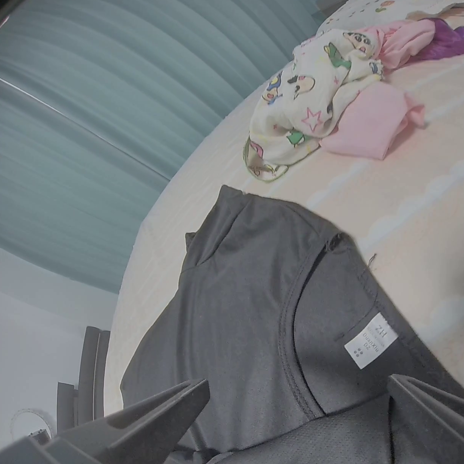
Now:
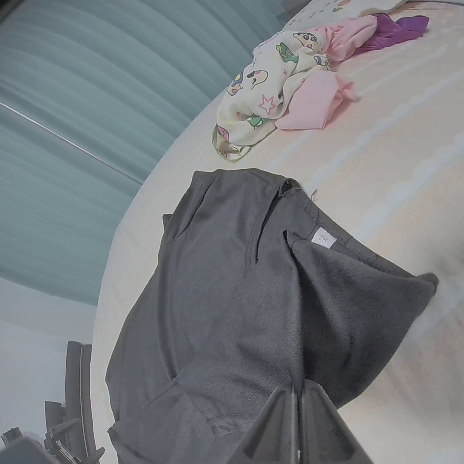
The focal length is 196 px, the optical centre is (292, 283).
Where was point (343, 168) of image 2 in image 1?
[412, 228]
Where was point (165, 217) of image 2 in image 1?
[188, 236]
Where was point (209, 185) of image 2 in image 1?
[238, 212]
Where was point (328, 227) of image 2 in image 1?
[389, 315]
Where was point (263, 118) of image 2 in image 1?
[305, 134]
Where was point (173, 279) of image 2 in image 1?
[194, 313]
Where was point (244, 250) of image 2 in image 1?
[279, 313]
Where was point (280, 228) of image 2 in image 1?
[324, 295]
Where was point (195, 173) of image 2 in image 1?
[223, 187]
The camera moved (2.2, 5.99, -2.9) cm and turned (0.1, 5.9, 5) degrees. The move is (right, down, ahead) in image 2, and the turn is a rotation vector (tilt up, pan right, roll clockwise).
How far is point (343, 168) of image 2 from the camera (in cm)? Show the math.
Match in image 1: (412, 228)
Lens distortion: too large to triangulate
Depth ≈ 16.3 cm
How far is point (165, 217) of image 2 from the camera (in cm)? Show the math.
Match in image 1: (188, 236)
Lens distortion: too large to triangulate
Depth ≈ 31.5 cm
